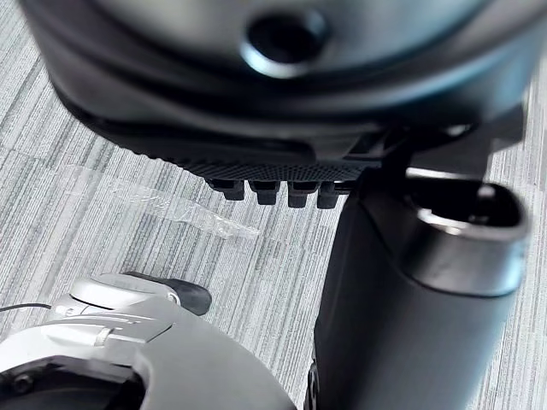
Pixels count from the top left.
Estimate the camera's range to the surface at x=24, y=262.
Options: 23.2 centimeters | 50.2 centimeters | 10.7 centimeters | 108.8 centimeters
50.2 centimeters
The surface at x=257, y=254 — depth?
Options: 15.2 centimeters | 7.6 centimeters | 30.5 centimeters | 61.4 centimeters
61.4 centimeters
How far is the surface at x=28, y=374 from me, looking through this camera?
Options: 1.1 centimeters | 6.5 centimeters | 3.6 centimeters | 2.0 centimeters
6.5 centimeters
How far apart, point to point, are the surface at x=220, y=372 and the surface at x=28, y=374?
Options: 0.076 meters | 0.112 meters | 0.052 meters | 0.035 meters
0.052 meters
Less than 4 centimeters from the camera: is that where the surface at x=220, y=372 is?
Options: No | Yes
No
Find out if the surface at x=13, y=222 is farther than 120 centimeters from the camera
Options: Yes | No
No
